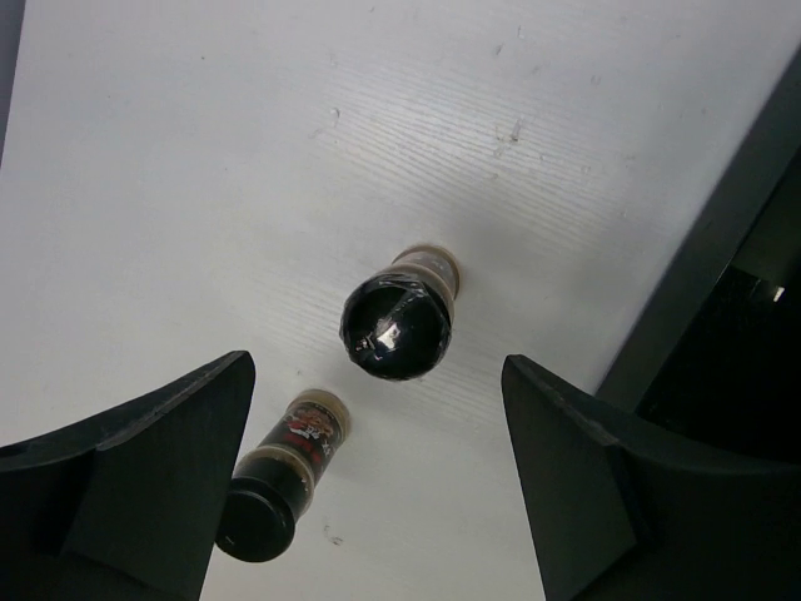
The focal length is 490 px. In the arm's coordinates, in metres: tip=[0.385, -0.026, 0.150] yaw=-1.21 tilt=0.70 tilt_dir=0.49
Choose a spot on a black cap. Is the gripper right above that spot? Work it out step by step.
Black cap: pixel (396, 319)
Going straight down, the gripper lands at: (389, 341)
Offset right in the picture ≈ 0.003 m
Offset up in the picture ≈ 0.007 m
Picture right, in the arm's axes = (cos(yaw), sin(yaw)) = (cos(-1.21), sin(-1.21)) = (0.353, -0.936)
Picture up, in the arm's axes = (-sin(yaw), cos(yaw)) = (0.936, 0.353)
Move = offset right × picture right + offset up × picture up = 0.003 × (0.353, -0.936) + 0.007 × (0.936, 0.353) = (0.008, 0.000) m
Target = tip + move = (0.385, -0.026) + (0.008, 0.000) = (0.393, -0.026) m
Length of the move = √(0.008² + 0.000²) = 0.008 m
Lined up (within 0.02 m)? 0.008 < 0.02, so yes
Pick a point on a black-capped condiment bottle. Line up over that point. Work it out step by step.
Black-capped condiment bottle: pixel (273, 481)
Going straight down, the gripper lands at: (389, 341)
Offset right in the picture ≈ -0.053 m
Offset up in the picture ≈ -0.070 m
Picture right, in the arm's axes = (cos(yaw), sin(yaw)) = (cos(-1.21), sin(-1.21)) = (0.353, -0.936)
Picture up, in the arm's axes = (-sin(yaw), cos(yaw)) = (0.936, 0.353)
Move = offset right × picture right + offset up × picture up = -0.053 × (0.353, -0.936) + (-0.070) × (0.936, 0.353) = (-0.084, 0.025) m
Target = tip + move = (0.385, -0.026) + (-0.084, 0.025) = (0.301, -0.001) m
Length of the move = √((-0.084)² + 0.025²) = 0.088 m
Lined up before moving (within 0.02 m)? 0.088 ≥ 0.02, so no
